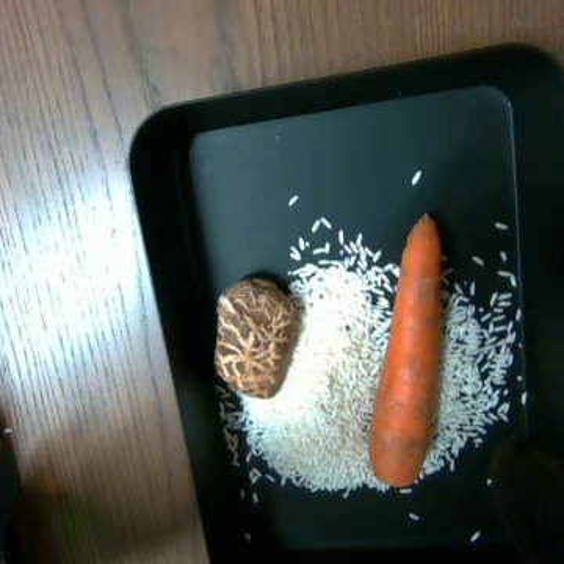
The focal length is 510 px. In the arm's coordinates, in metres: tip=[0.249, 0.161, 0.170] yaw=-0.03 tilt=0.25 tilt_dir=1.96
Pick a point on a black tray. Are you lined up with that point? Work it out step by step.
Black tray: pixel (461, 118)
Where the gripper would land: (289, 273)
Error right in the picture ~ 0.079 m
Error up in the picture ~ 0.077 m
Picture right, in the arm's axes = (cos(yaw), sin(yaw)) = (cos(-0.03), sin(-0.03)) = (1.000, -0.030)
Picture up, in the arm's axes = (-sin(yaw), cos(yaw)) = (0.030, 1.000)
Move = error right * picture right + error up * picture up = 0.079 * (1.000, -0.030) + 0.077 * (0.030, 1.000) = (0.081, 0.075) m
New position = tip + move = (0.249, 0.161) + (0.081, 0.075) = (0.330, 0.236) m
Distance to move = sqrt(0.081**2 + 0.075**2) = 0.110 m
Lined up (within 0.02 m)? 0.110 >= 0.02, so no
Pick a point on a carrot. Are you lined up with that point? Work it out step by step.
Carrot: pixel (404, 397)
Where the gripper would land: (289, 273)
Error right in the picture ~ 0.060 m
Error up in the picture ~ -0.056 m
Picture right, in the arm's axes = (cos(yaw), sin(yaw)) = (cos(-0.03), sin(-0.03)) = (1.000, -0.030)
Picture up, in the arm's axes = (-sin(yaw), cos(yaw)) = (0.030, 1.000)
Move = error right * picture right + error up * picture up = 0.060 * (1.000, -0.030) + (-0.056) * (0.030, 1.000) = (0.058, -0.058) m
New position = tip + move = (0.249, 0.161) + (0.058, -0.058) = (0.307, 0.103) m
Distance to move = sqrt(0.058**2 + (-0.058)**2) = 0.082 m
Lined up (within 0.02 m)? 0.082 >= 0.02, so no
